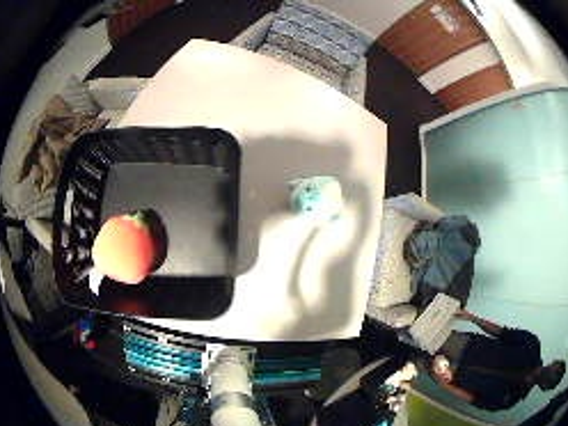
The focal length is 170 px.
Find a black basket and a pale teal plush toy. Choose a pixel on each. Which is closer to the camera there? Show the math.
Black basket: at (184, 168), depth: about 30.9 cm
Pale teal plush toy: at (314, 200), depth: about 35.1 cm
Depths: 30.9 < 35.1
Closer to the camera: black basket
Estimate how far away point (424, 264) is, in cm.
109.5
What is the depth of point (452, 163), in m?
1.642
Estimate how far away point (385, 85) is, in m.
2.058
